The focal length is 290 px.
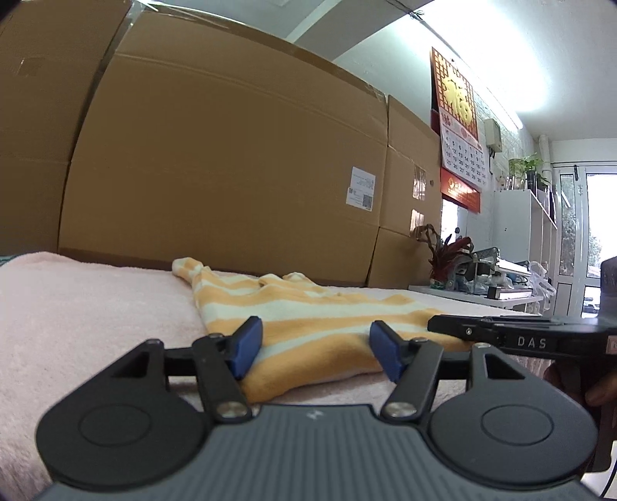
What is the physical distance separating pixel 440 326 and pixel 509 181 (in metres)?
1.39

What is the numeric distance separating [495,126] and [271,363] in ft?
4.91

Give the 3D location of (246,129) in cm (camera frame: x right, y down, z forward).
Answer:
(-12.9, -23.4, 48.0)

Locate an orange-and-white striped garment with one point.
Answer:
(309, 305)

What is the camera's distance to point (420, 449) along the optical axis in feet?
0.16

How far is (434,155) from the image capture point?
0.83 meters

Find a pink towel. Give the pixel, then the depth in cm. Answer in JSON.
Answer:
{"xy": [96, 308], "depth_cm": 17.6}

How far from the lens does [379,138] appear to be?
2.177 ft

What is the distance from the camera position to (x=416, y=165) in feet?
2.52

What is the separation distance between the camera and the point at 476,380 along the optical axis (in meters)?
0.07

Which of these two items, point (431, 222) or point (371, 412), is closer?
point (371, 412)

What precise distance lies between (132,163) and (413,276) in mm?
741

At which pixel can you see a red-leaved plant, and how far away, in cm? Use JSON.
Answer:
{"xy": [449, 254], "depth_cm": 72.7}

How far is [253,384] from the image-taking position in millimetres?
102

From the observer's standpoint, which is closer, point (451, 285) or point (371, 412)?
point (371, 412)

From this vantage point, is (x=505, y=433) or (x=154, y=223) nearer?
(x=505, y=433)

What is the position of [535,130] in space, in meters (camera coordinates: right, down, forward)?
(1.676, -0.971, 1.579)

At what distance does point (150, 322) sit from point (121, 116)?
38.6cm

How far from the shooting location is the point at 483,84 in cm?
116.1

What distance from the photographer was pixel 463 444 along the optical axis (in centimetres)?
4.6
